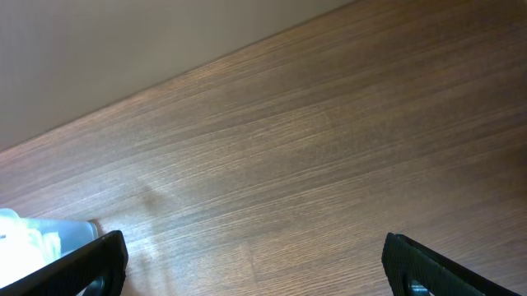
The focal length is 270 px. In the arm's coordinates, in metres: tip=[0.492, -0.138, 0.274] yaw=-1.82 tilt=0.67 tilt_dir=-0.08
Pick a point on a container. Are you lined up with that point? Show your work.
Container: pixel (41, 234)
Going straight down, the gripper lands at: (289, 218)
Error right in the image ≈ -0.307 m
Error up in the image ≈ -0.022 m
Image right, in the arm's axes = (cos(yaw), sin(yaw)) = (cos(-1.82), sin(-1.82)) = (-0.247, -0.969)
Image up, in the arm's axes = (-sin(yaw), cos(yaw)) = (0.969, -0.247)
Move = error right × image right + error up × image up = -0.307 × (-0.247, -0.969) + (-0.022) × (0.969, -0.247) = (0.055, 0.303) m
Goal = tip + move = (0.492, -0.138) + (0.055, 0.303) = (0.547, 0.165) m
Length of the move = √(0.055² + 0.303²) = 0.308 m
Lined up (within 0.02 m)? 0.308 ≥ 0.02, so no
